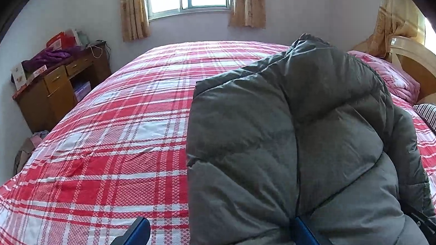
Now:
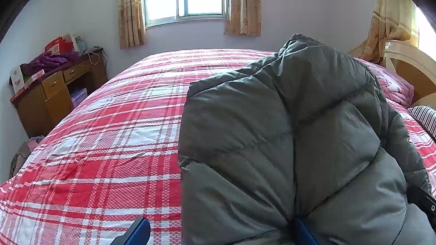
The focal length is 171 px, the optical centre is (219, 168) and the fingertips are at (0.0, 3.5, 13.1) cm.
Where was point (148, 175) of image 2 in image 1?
[156, 171]
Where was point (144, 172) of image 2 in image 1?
[152, 168]
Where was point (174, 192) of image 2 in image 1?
[184, 189]
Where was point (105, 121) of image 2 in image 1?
[110, 115]
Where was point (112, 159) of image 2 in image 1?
[119, 155]
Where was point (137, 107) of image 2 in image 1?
[143, 101]
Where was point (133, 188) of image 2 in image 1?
[142, 185]
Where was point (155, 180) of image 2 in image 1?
[165, 176]
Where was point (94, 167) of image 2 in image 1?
[101, 163]
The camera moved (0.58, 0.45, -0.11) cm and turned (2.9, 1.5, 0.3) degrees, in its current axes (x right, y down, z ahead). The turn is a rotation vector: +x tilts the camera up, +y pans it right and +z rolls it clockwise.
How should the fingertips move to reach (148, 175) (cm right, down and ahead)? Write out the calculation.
Same point in image 1: (156, 171)
Lens distortion: small
With the camera's turn undone = (156, 171) rotated by (-2.9, -1.5, -0.3) degrees = (151, 180)
Shift in y = 180 − 175 = 5 px, too small to triangulate
Depth ≈ 17.1 cm
Right of the camera ≈ -7.7 cm
Down from the camera ≈ 0.7 cm
Offset = (right, down, depth) − fingertips = (-7.7, 0.7, 17.1) − (0.0, 3.5, 13.1) = (-7.7, -2.8, 4.0) cm
Is that point where the fingertips would close? no
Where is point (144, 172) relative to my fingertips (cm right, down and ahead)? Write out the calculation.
Same point in image 1: (152, 168)
Lens distortion: small
With the camera's turn undone = (152, 168) rotated by (-2.9, -1.5, -0.3) degrees = (147, 177)
Shift in y = 177 − 172 = 5 px, too small to triangulate
Depth ≈ 17.4 cm
Right of the camera ≈ -8.3 cm
Down from the camera ≈ 0.5 cm
Offset = (right, down, depth) − fingertips = (-8.3, 0.5, 17.4) − (0.0, 3.5, 13.1) = (-8.3, -3.0, 4.3) cm
Is that point where the fingertips would close? no
